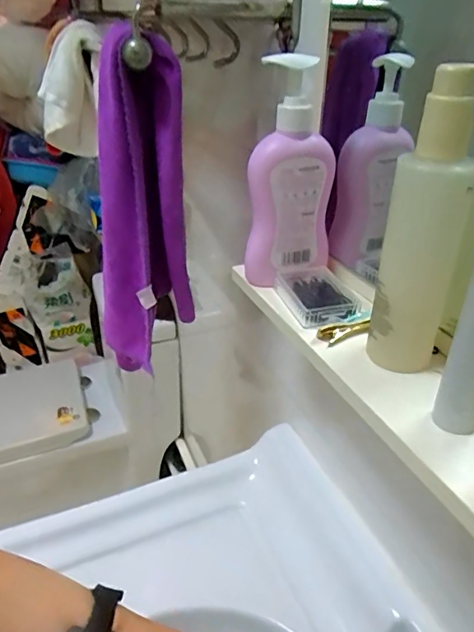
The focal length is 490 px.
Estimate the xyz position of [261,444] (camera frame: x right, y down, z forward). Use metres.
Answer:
(0.034, 0.182, 0.685)

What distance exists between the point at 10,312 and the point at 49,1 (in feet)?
3.841

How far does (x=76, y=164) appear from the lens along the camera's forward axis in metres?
1.896

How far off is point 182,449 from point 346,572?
95.3cm

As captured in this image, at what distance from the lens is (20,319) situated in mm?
2032

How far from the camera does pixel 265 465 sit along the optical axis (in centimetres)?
66.6

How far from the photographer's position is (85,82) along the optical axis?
801mm

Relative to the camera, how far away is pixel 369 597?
0.506m

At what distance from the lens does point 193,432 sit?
1476 mm

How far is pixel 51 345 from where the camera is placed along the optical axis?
2.018 m

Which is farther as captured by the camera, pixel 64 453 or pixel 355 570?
pixel 64 453

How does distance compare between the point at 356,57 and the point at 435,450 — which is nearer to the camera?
the point at 435,450

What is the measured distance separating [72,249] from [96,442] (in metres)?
0.923

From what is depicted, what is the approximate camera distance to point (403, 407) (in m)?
0.326

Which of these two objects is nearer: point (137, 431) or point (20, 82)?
point (137, 431)

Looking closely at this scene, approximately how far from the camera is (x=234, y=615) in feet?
1.746

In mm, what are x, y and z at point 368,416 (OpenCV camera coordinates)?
(88, 68, 326)

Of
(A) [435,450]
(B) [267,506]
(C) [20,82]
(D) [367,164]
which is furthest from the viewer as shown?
(C) [20,82]

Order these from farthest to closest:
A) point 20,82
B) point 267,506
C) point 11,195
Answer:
point 11,195 > point 20,82 > point 267,506

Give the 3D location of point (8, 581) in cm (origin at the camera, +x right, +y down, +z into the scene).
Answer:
(-16.0, 18.6, 34.1)

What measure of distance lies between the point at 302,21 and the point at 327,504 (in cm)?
54.2

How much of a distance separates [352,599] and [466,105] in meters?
0.478

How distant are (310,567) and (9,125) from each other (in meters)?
2.032
